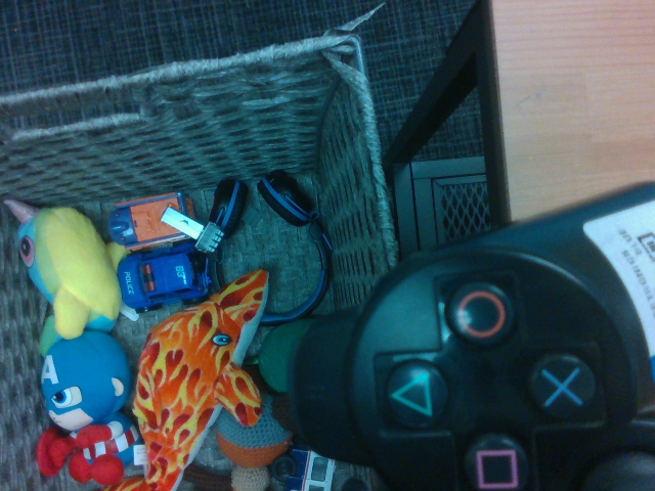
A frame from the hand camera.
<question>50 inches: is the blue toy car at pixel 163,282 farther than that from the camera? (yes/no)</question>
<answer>No</answer>
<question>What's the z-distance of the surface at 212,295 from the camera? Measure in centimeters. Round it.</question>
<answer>58 centimeters</answer>
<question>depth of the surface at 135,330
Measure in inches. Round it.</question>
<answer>23 inches</answer>
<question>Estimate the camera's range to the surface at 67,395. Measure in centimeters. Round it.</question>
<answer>51 centimeters</answer>
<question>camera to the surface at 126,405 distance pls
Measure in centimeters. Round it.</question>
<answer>56 centimeters</answer>
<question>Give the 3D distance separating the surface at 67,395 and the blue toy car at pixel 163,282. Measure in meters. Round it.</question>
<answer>0.12 meters</answer>
